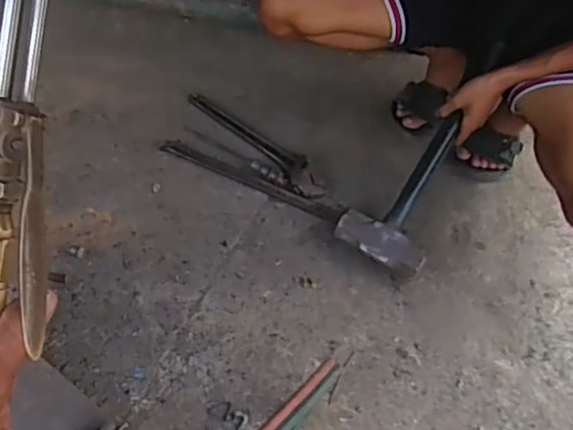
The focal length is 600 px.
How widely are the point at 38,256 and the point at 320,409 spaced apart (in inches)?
27.15

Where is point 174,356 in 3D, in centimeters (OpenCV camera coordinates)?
(-17.6, 21.9, 89.6)

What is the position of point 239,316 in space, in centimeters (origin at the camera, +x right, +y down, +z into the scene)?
(-8.1, 16.6, 96.2)

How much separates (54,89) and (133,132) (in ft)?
0.739

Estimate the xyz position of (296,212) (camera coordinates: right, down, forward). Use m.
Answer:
(0.010, -0.001, 1.120)

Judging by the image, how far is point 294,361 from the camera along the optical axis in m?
0.931

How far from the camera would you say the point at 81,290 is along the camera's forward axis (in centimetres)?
93.8

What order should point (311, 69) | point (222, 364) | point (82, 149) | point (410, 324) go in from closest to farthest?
point (222, 364) → point (410, 324) → point (82, 149) → point (311, 69)

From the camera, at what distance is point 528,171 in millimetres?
1244

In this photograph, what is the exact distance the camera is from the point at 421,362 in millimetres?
971

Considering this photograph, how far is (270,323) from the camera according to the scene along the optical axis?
967 mm

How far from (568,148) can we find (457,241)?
26.8cm

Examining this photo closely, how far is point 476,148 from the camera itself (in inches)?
48.89

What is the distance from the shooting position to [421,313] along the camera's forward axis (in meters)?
1.023

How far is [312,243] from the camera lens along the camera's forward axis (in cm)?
107.7

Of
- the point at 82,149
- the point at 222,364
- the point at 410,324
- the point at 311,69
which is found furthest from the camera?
the point at 311,69

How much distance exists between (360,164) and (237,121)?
264 millimetres

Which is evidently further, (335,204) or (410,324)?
(335,204)

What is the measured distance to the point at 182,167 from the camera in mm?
1141

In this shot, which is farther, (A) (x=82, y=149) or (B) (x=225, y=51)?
(B) (x=225, y=51)

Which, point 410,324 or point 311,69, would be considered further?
point 311,69

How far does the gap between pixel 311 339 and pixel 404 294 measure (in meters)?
0.189

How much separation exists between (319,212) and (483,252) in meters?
0.295
